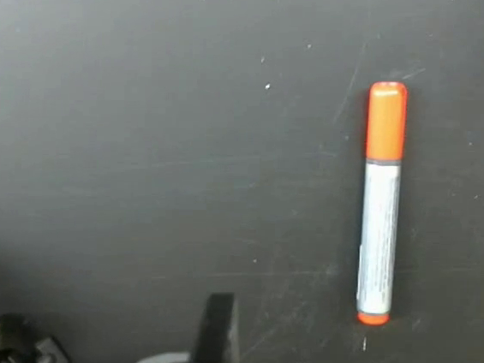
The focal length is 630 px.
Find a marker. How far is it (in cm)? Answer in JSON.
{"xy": [389, 91], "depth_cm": 30.4}
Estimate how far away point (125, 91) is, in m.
0.318
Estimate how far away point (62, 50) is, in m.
0.311
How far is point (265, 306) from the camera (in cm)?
36.1
